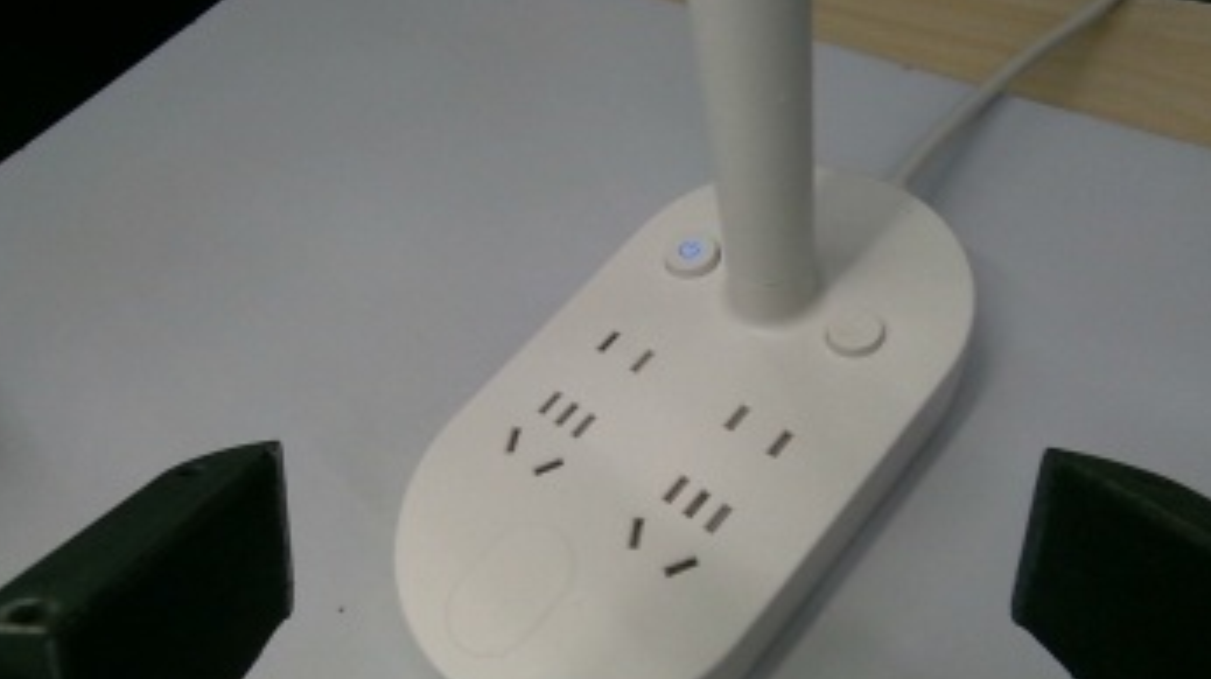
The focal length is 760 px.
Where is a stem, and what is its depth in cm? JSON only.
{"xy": [754, 148], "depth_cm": 15.5}
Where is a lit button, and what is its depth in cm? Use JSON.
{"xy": [687, 253], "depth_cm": 21.8}
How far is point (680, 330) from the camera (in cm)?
20.7
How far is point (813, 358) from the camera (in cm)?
19.2
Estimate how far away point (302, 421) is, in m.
0.270
